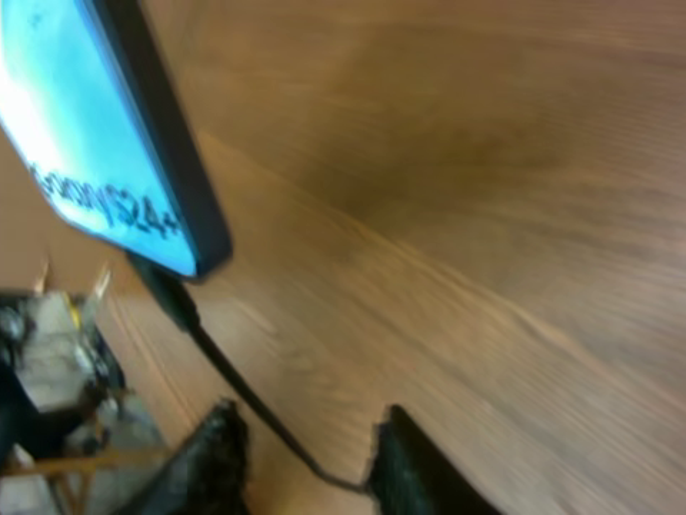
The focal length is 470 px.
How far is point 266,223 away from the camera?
0.590 m

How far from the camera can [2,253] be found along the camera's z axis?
0.732 m

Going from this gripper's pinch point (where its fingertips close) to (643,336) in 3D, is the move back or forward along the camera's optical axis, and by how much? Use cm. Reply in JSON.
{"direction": "forward", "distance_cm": 23.1}

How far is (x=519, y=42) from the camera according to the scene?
0.410 m

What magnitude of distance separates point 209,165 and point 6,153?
1.014 ft

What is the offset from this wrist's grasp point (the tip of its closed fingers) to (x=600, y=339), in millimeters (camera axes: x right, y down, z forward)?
(190, 25, 247)

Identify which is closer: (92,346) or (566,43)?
(566,43)

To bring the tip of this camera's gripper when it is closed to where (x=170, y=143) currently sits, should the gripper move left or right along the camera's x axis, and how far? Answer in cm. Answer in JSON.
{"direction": "left", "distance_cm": 2.0}

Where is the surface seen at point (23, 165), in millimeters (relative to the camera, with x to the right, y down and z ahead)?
(-499, -144, 694)

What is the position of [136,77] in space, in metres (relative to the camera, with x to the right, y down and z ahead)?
(-0.027, -0.024, 0.059)

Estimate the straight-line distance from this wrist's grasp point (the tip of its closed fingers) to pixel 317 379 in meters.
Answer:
0.421

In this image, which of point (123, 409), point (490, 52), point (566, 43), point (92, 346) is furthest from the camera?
point (92, 346)

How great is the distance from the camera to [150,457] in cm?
208.5

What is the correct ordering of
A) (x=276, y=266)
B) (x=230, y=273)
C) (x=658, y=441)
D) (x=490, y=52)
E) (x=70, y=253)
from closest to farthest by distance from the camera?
(x=658, y=441) → (x=490, y=52) → (x=276, y=266) → (x=230, y=273) → (x=70, y=253)

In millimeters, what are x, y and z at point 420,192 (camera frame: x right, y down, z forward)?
(75, -63, 453)

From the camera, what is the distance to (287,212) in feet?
1.860

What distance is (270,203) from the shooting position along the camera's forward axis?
1.932 feet

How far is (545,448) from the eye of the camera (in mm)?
355

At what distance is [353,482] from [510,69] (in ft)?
1.354

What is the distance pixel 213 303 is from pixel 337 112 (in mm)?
308

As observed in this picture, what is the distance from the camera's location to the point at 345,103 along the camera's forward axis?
1.744ft

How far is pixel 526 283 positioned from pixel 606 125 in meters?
0.134

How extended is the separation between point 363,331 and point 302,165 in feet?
0.715

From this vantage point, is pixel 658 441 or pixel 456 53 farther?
pixel 456 53

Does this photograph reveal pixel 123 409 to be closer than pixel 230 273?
No

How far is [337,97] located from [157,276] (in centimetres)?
47.9

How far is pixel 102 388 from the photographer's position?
88.41 inches
